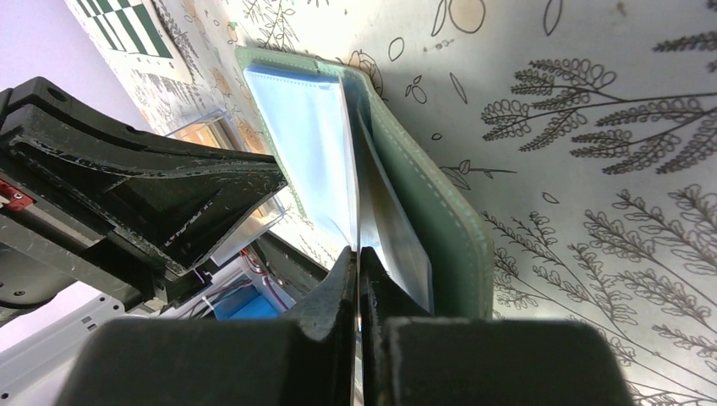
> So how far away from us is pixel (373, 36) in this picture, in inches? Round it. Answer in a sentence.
The distance from the camera to pixel (373, 36) is 4 in.
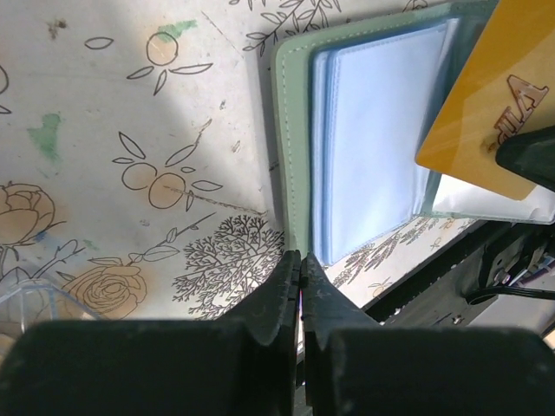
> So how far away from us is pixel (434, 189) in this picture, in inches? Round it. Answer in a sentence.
The distance from the camera to pixel (434, 189) is 7 in.
